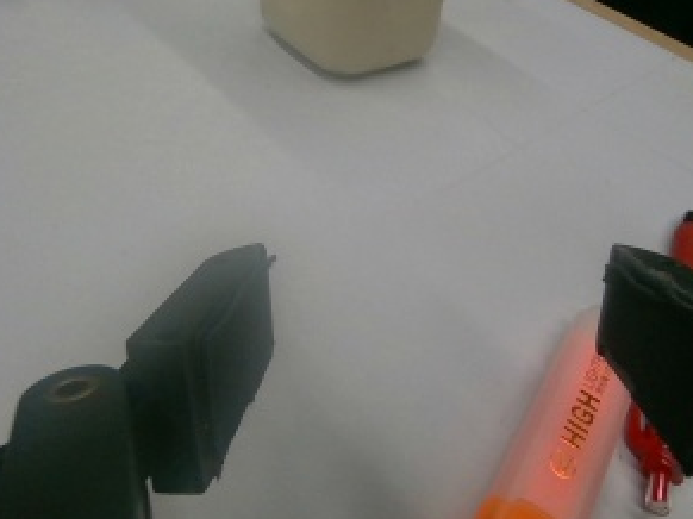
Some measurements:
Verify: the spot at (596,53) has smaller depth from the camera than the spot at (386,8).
nope

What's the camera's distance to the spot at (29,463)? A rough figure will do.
approx. 2 inches

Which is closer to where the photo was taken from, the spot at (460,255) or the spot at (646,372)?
the spot at (646,372)

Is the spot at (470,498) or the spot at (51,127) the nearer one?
the spot at (470,498)

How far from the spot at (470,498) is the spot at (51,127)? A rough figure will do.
approx. 8 inches

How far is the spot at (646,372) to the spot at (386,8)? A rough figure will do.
approx. 9 inches

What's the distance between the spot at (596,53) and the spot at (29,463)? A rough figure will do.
approx. 15 inches

